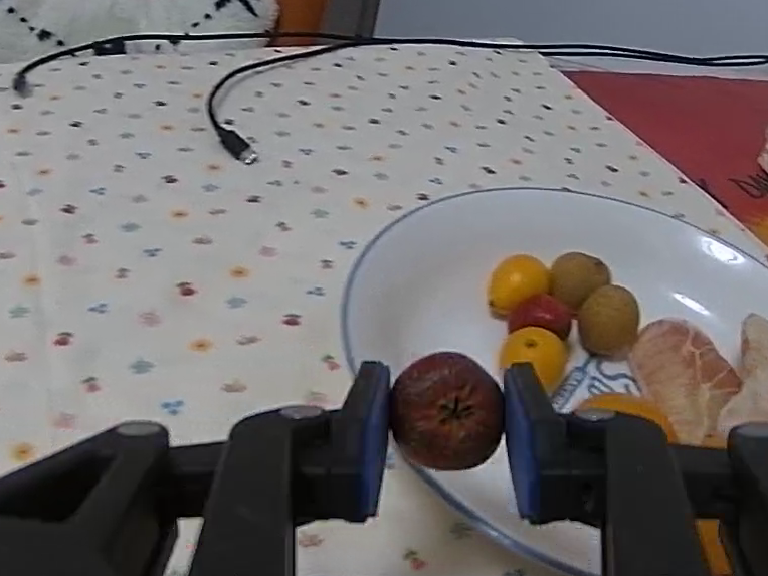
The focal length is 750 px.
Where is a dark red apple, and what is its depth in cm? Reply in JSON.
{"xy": [447, 409], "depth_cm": 13.2}
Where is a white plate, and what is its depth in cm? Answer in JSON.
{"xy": [419, 256], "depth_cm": 29.0}
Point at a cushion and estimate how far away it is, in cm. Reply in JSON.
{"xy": [57, 25], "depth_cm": 67.0}
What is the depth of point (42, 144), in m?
0.35
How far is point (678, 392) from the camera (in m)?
0.27
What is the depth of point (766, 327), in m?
0.28
